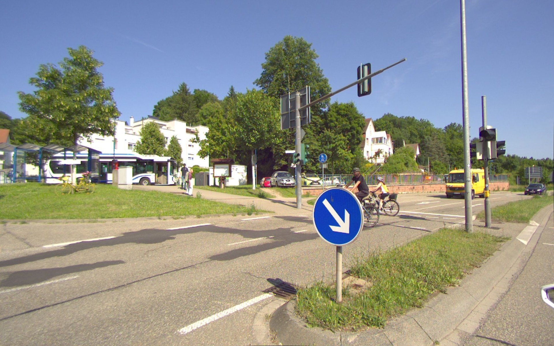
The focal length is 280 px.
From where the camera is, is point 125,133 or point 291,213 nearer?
point 291,213

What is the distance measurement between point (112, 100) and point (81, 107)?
169cm

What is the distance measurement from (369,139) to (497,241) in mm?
52175

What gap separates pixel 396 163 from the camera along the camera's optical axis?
146 feet

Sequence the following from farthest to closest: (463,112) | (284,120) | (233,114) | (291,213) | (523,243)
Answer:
(233,114)
(284,120)
(291,213)
(463,112)
(523,243)

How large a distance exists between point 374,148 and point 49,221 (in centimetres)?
5335

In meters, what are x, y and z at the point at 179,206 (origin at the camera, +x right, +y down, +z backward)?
(-4.46, 1.35, -12.76)

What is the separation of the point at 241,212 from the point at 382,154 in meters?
38.8

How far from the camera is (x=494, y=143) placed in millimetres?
9299

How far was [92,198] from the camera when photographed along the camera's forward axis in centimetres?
1381

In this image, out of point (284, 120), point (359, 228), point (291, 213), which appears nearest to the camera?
point (359, 228)

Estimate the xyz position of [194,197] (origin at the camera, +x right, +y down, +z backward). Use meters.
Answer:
(-4.73, 1.22, -15.79)

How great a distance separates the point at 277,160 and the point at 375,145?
22373 millimetres

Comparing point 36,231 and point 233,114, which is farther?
point 233,114

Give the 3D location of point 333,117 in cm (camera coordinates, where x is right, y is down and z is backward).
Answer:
(832, -858, -4381)

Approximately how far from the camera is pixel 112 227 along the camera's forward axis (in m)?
8.68

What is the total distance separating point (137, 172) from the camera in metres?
25.7

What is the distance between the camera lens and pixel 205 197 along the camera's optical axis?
1724 cm

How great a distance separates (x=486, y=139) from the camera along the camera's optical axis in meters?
9.68

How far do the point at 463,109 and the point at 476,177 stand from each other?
24.3 metres

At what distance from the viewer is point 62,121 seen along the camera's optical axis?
15597 millimetres

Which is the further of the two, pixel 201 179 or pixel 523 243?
pixel 201 179

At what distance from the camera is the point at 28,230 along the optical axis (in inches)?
323
